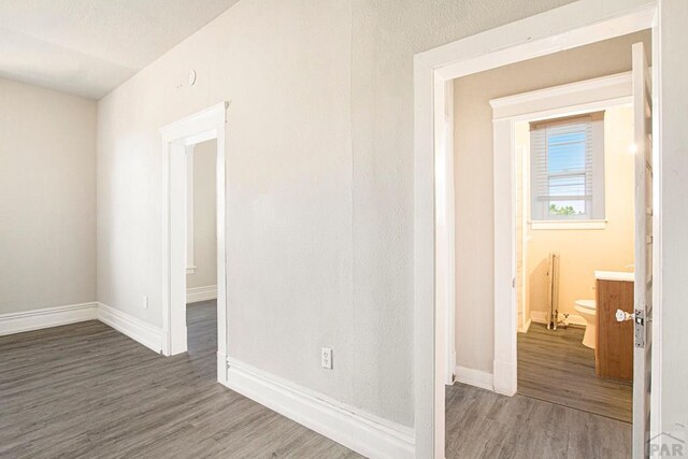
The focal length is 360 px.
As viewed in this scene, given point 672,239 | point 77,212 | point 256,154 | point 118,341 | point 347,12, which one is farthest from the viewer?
point 77,212

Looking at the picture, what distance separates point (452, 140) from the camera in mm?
2893

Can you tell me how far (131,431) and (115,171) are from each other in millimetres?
3318

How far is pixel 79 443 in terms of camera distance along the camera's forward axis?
2.07m

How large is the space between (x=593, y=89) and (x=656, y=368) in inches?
73.9

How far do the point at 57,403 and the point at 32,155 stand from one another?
3.36 meters

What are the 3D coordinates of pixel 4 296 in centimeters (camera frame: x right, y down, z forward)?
(-402, 79, 422)

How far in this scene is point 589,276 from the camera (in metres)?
4.34

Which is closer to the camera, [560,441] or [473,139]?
[560,441]

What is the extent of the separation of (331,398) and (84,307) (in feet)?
14.1

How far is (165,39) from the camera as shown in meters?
3.20

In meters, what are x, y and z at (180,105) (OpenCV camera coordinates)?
(-1.51, -1.14, 3.29)

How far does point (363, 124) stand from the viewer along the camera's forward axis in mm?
1960

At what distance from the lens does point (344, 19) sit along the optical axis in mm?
2043

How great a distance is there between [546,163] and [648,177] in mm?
3554

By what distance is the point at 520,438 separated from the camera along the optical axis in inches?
82.4

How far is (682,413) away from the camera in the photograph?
119 cm

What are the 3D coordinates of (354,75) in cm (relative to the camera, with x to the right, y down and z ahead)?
(6, -86, 200)

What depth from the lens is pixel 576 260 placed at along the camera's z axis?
4.43 meters

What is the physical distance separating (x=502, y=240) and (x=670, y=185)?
4.93 ft

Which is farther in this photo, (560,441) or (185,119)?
(185,119)

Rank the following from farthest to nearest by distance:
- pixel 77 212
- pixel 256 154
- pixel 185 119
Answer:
pixel 77 212
pixel 185 119
pixel 256 154
